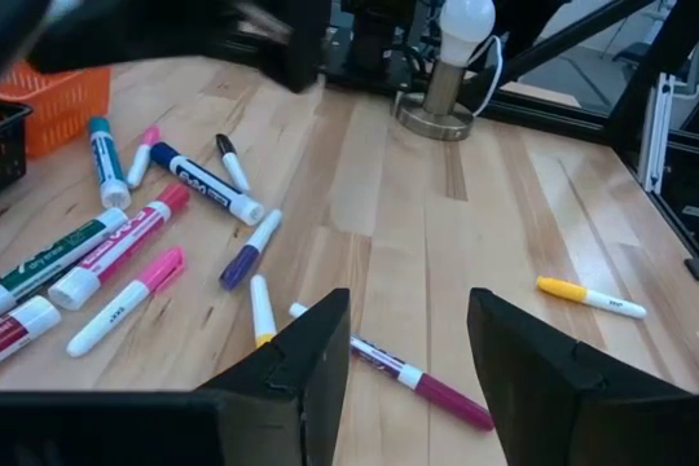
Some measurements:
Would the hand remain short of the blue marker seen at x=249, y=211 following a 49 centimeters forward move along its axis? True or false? false
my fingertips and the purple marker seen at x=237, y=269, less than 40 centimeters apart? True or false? true
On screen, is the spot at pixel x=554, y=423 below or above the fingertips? below
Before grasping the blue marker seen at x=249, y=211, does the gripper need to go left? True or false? true
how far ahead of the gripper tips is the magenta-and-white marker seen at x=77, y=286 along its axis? 11.3 centimeters
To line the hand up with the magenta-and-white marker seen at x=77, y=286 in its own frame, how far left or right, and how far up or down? left: 17.8 centimeters, down: 5.1 centimeters
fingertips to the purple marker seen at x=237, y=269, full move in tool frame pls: left: 10.0 centimeters, down: 5.9 centimeters, forward: 15.4 centimeters
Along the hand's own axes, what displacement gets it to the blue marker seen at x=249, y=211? left: 10.5 centimeters, down: 3.4 centimeters, forward: 20.6 centimeters
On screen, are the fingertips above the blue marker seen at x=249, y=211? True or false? false
